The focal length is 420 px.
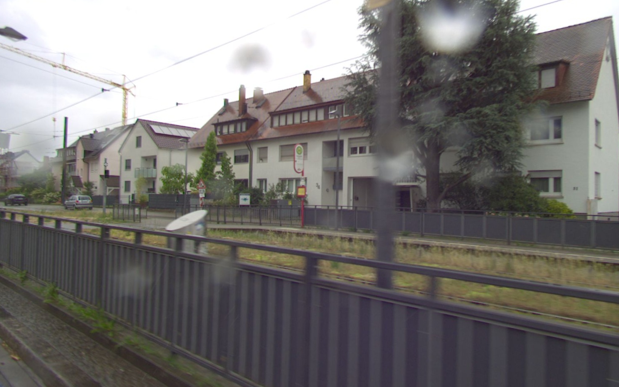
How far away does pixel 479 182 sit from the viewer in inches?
870

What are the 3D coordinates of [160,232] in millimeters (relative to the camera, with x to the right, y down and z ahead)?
(-6236, 1580, 18008)

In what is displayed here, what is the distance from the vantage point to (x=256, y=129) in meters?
39.3

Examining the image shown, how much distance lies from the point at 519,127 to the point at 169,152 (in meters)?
43.0

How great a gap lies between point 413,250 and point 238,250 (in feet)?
15.9

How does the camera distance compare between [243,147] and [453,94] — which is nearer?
[453,94]

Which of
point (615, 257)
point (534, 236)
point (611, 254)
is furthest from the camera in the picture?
point (534, 236)

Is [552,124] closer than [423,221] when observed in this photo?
No

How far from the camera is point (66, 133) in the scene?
186 ft

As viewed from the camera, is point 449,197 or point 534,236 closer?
point 534,236

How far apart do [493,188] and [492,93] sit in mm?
4655

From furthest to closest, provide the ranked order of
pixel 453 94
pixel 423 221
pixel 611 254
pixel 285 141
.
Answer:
1. pixel 285 141
2. pixel 453 94
3. pixel 423 221
4. pixel 611 254

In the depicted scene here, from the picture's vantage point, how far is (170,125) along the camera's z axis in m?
58.3

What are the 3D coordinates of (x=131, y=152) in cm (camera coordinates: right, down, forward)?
(-2331, -523, 5648)

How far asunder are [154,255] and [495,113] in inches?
598

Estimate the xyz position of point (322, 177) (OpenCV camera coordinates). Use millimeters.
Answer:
(1018, -1256, 32657)

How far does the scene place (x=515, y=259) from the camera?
9517mm

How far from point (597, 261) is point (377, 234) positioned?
7.18 metres

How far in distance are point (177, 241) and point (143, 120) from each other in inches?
1822

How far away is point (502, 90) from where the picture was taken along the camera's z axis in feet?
63.5

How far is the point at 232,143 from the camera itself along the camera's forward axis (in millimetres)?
39550

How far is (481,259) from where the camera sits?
10133mm

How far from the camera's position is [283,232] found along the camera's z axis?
15056 millimetres
